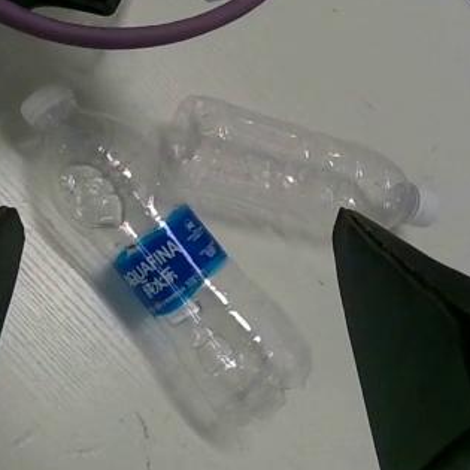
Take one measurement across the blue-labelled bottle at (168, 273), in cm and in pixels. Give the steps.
True size ≈ 24.9 cm
Endpoints: (31, 95), (274, 411)
Apparent size = √((274 − 31)² + (411 − 95)²) = 399 px
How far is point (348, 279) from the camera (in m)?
0.140
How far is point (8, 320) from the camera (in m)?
0.330
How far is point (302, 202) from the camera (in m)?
0.443
